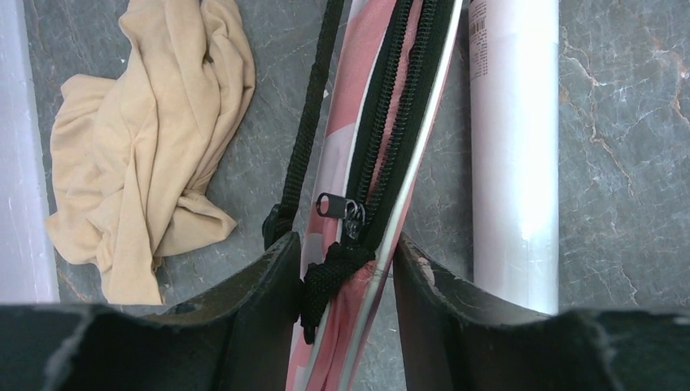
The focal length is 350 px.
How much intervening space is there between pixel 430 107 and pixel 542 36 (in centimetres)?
19.3

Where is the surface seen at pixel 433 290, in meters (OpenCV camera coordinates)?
(0.020, 0.023, 0.085)

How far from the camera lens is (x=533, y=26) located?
252 mm

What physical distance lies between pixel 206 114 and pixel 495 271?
288mm

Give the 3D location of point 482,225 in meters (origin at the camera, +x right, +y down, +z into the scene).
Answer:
(0.106, 0.023, 0.283)

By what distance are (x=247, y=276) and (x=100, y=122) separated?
0.344 meters

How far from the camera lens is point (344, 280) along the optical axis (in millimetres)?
128

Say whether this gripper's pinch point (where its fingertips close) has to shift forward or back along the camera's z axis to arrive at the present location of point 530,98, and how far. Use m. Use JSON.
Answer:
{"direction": "forward", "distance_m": 0.107}

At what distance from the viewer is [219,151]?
35.1 cm

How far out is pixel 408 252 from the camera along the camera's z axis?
117mm

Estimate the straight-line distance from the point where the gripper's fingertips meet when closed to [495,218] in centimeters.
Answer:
16.8

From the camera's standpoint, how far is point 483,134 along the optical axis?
276mm

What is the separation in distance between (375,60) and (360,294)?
0.088m

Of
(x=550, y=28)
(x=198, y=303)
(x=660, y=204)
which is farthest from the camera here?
(x=660, y=204)

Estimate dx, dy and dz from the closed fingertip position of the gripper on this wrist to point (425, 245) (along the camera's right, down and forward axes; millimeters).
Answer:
(74, 29, 191)

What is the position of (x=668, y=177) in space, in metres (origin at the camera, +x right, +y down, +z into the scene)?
(0.271, -0.017, 0.297)

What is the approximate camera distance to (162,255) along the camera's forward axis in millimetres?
380

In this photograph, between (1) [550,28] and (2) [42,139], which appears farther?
(2) [42,139]

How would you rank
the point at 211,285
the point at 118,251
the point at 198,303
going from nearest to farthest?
the point at 198,303 < the point at 118,251 < the point at 211,285

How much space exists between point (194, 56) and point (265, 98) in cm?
7.3

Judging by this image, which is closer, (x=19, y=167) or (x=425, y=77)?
(x=425, y=77)

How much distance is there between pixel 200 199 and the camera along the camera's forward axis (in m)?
0.345

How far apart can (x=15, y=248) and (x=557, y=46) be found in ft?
1.958

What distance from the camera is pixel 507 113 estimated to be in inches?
10.28

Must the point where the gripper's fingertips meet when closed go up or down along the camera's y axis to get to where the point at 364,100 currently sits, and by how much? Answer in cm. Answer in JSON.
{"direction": "up", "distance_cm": 5.5}

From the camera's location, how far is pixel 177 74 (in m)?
0.329

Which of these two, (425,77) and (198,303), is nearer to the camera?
(198,303)
